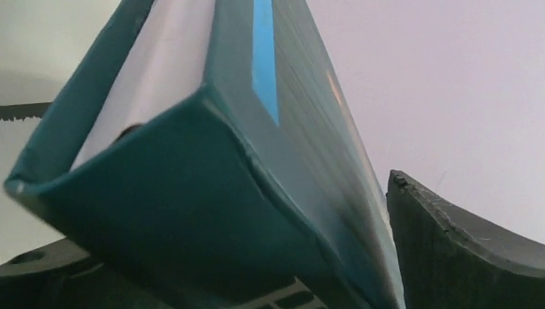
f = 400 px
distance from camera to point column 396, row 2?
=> 72.2 centimeters
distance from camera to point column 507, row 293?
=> 6.2 centimeters
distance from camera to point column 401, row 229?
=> 12.4 centimeters
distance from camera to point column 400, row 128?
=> 74.5 centimeters
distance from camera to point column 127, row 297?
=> 8.6 centimeters
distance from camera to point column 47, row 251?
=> 8.4 centimeters
